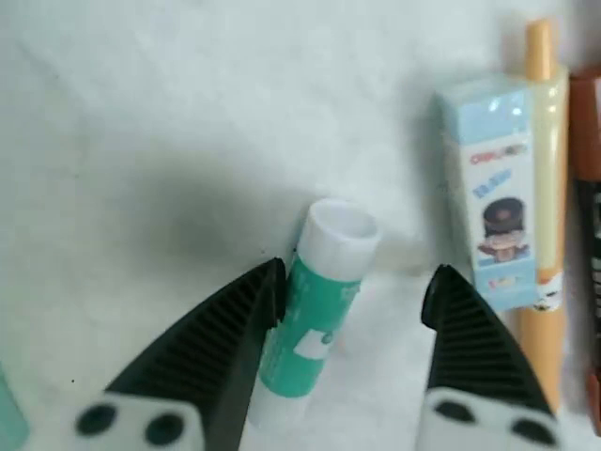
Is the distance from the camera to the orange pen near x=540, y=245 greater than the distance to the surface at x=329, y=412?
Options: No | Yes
No
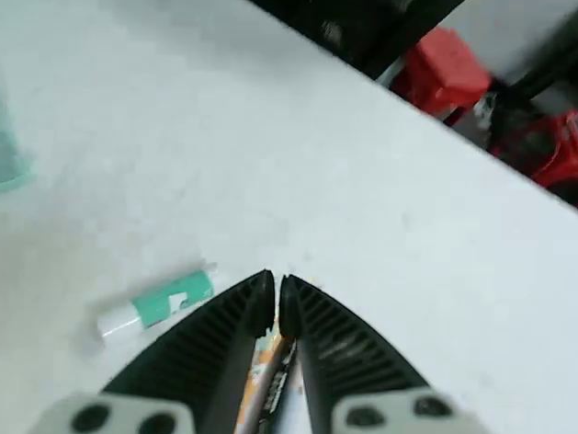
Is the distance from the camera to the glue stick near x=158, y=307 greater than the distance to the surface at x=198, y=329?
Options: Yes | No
Yes
